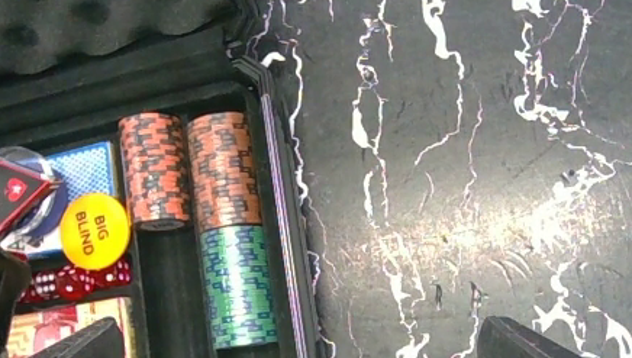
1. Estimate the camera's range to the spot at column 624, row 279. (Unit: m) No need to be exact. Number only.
0.35
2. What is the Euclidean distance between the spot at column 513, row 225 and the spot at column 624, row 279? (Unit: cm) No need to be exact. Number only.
7
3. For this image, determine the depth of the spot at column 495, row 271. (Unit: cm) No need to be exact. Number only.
36
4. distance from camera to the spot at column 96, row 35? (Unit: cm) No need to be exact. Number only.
39
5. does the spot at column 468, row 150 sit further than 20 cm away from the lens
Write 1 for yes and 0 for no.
1
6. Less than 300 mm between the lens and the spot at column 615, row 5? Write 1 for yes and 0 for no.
0
